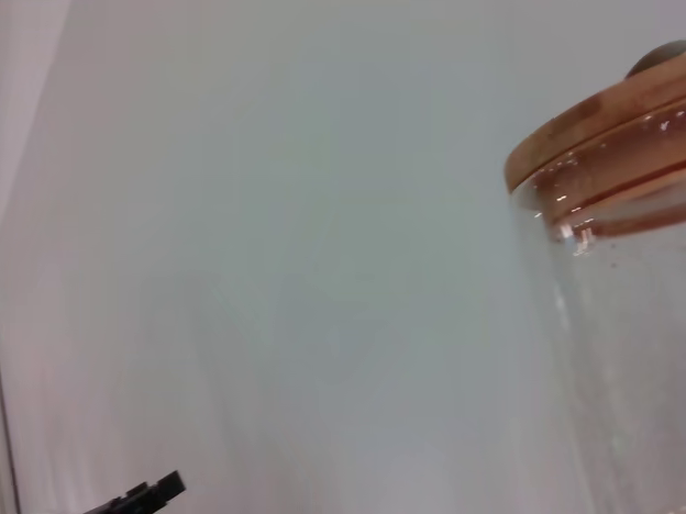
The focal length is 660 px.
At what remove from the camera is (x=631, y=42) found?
331 millimetres

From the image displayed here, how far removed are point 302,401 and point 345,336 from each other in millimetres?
78

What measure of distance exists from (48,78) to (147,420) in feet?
1.661

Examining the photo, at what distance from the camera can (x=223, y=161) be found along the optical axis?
0.611 m

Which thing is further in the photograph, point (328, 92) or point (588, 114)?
point (328, 92)

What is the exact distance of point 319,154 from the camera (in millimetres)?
512

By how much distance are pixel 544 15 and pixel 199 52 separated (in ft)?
1.219

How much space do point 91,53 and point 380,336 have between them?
0.574 m

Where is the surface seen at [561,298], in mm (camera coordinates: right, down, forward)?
(115, 22, 351)

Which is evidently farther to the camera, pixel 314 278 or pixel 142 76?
pixel 142 76

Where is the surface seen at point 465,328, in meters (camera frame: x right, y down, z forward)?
(0.077, 0.045, 0.418)

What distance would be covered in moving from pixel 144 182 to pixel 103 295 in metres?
0.177

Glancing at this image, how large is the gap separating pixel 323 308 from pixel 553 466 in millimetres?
205

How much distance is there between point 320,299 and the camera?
512 mm

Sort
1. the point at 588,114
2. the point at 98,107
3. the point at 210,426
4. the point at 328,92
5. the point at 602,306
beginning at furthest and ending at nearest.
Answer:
the point at 98,107, the point at 210,426, the point at 328,92, the point at 602,306, the point at 588,114

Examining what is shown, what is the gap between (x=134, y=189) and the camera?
2.454 ft

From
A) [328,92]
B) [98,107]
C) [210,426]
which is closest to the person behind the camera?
[328,92]

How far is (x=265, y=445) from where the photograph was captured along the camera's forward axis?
22.60 inches

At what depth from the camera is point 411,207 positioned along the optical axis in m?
0.449

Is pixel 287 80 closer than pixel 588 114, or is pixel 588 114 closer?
pixel 588 114

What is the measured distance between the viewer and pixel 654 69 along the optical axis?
0.223 m

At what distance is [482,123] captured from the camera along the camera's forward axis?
1.323 ft

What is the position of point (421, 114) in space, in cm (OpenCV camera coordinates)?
(5.2, -9.4, 44.0)
